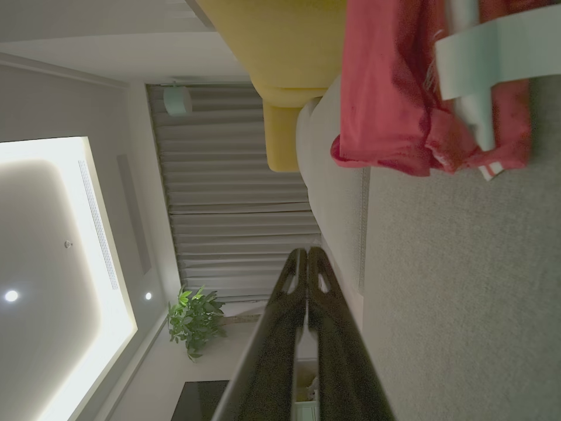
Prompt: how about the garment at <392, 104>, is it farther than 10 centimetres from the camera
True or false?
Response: true

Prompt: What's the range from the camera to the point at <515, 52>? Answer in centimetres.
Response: 11

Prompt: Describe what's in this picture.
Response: A sideways view of a room shows a dark gripper over a grey fabric surface with a red cloth and a pale strap-like item on it, plus yellow upholstery, grey curtains, a green plant and a lit ceiling recess.

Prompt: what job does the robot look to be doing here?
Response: Probably picking up or handling red cloth

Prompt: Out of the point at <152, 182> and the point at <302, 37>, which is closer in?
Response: point at <302, 37>

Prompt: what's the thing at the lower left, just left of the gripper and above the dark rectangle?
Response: It's a leafy green plant.

